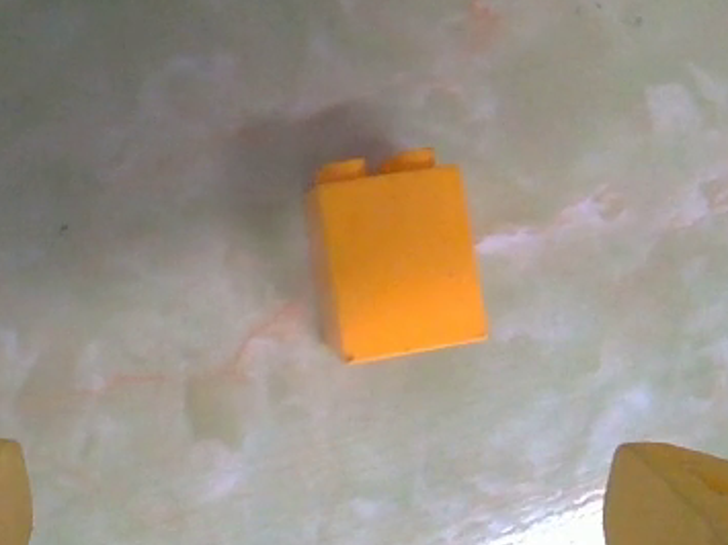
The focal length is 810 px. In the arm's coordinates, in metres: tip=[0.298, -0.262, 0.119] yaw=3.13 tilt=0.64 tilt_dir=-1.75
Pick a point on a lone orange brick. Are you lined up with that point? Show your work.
Lone orange brick: at (398, 261)
Going straight down, the gripper lands at: (264, 350)
Error right in the picture ≈ 0.026 m
Error up in the picture ≈ 0.022 m
Picture right, in the arm's axes = (cos(yaw), sin(yaw)) = (cos(3.13), sin(3.13)) = (-1.000, 0.012)
Picture up, in the arm's axes = (-sin(yaw), cos(yaw)) = (-0.012, -1.000)
Move = error right × picture right + error up × picture up = 0.026 × (-1.000, 0.012) + 0.022 × (-0.012, -1.000) = (-0.026, -0.022) m
Goal = tip + move = (0.298, -0.262) + (-0.026, -0.022) = (0.272, -0.284) m
Length of the move = √((-0.026)² + (-0.022)²) = 0.034 m
Lined up (within 0.02 m)? 0.034 ≥ 0.02, so no
